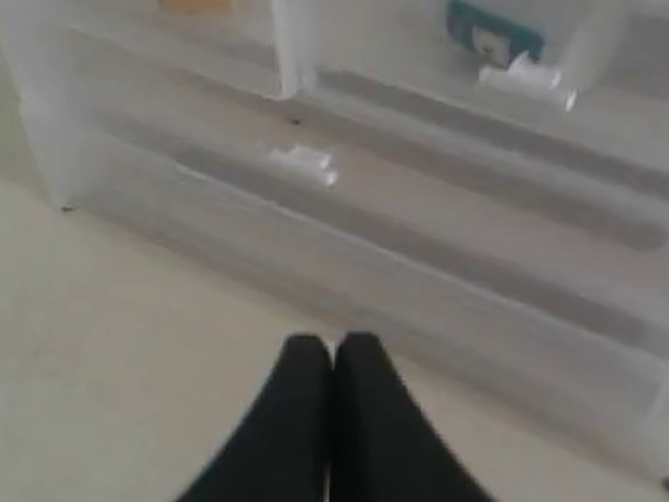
What depth does the camera see pixel (x=204, y=9) at?
Roughly 317 mm.
What's the z-distance of pixel (x=502, y=99) from the camera?
Roughly 291 mm.
What's farther from the viewpoint: pixel (x=29, y=304) or pixel (x=123, y=63)?
Pixel (x=29, y=304).
Report the depth value at pixel (x=394, y=26).
Roughly 288 mm.
By how much does the camera's distance to pixel (x=234, y=78) exceed its distance to pixel (x=657, y=65)?
Roughly 86 mm.
